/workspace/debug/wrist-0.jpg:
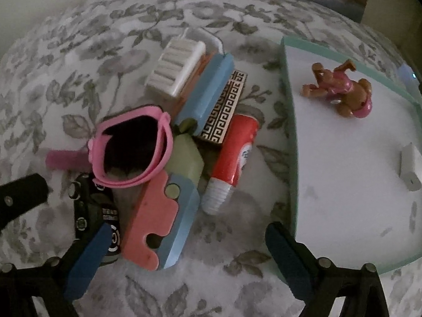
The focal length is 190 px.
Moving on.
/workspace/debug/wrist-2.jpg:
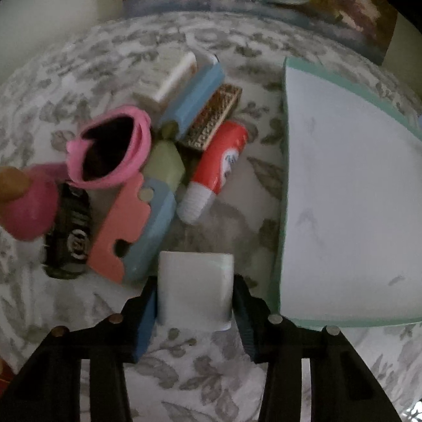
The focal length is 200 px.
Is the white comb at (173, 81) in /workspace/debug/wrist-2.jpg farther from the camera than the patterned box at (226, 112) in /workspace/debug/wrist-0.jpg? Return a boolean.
False

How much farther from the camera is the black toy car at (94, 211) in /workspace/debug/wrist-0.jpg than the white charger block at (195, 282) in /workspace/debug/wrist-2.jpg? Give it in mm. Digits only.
20

